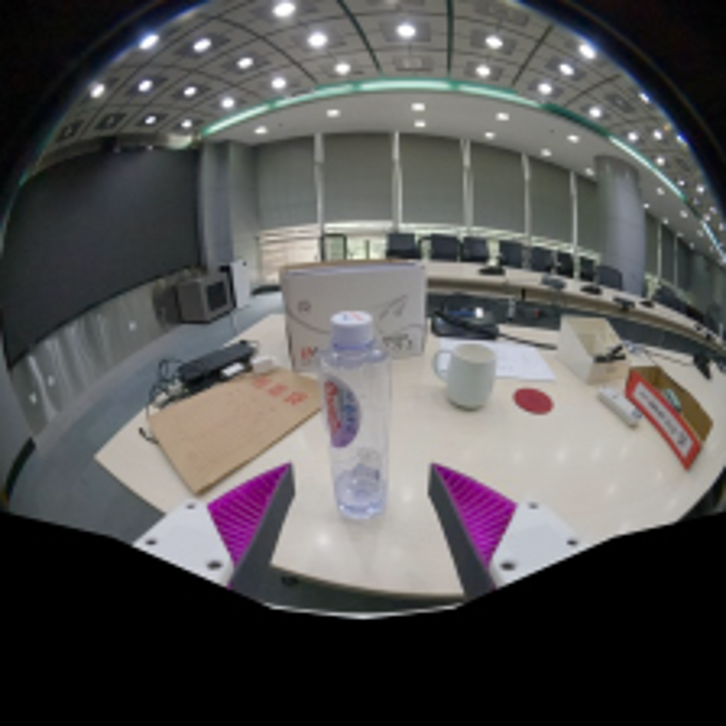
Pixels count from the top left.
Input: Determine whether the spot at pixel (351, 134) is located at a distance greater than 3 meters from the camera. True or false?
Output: true
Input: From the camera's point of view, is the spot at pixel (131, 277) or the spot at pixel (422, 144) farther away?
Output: spot at pixel (422, 144)
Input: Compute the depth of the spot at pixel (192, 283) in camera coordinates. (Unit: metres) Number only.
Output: 3.18
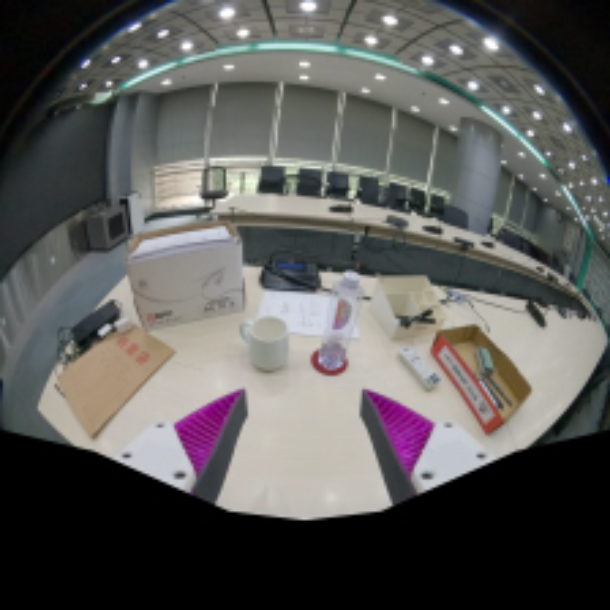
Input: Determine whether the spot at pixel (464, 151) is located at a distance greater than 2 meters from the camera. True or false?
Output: true
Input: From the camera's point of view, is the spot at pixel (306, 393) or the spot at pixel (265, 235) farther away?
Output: spot at pixel (265, 235)
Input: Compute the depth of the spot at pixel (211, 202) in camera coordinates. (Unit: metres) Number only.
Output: 4.37
